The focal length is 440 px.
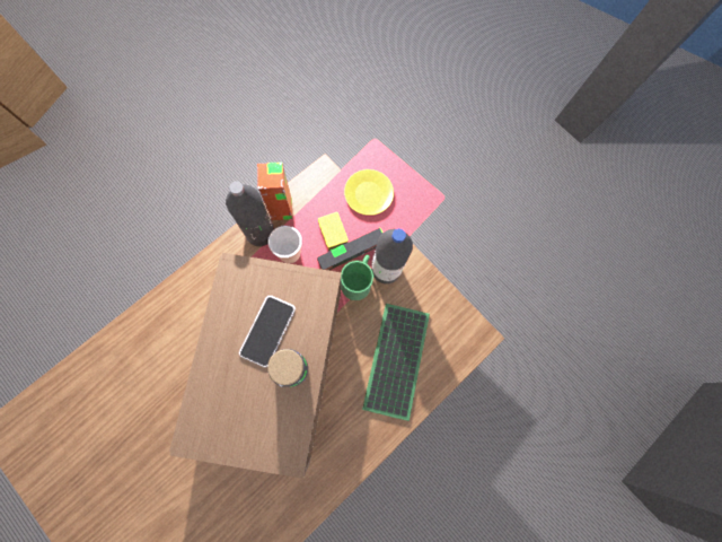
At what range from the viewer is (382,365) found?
48.04 inches

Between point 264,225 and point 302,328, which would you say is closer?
point 302,328

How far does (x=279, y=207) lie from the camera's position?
124.0cm

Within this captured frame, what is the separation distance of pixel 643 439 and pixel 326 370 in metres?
1.727

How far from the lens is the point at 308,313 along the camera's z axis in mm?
1051

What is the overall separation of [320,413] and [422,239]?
50.25 inches

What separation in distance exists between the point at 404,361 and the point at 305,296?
1.183ft

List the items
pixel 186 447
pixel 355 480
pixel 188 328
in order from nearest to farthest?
pixel 186 447
pixel 355 480
pixel 188 328

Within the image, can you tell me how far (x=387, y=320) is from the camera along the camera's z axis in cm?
125.3

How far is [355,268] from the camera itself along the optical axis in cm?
125.1

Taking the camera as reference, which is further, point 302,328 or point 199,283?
point 199,283

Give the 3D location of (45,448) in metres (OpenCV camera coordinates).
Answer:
(-0.820, 0.462, 1.147)

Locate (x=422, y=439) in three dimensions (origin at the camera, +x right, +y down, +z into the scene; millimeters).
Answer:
(282, 773, 2022)

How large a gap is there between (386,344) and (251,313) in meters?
0.399

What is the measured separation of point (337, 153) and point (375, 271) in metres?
1.312

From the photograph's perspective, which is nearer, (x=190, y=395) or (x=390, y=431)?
(x=190, y=395)

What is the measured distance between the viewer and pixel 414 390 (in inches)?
47.63

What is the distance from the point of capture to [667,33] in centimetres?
174.0

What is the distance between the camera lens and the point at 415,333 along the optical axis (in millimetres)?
1246

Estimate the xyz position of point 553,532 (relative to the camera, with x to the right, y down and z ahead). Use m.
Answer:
(0.849, 1.153, 1.946)

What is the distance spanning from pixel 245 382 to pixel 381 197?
68.3 cm

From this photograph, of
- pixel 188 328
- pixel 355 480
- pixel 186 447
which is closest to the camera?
pixel 186 447

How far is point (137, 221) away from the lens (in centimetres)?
223.0
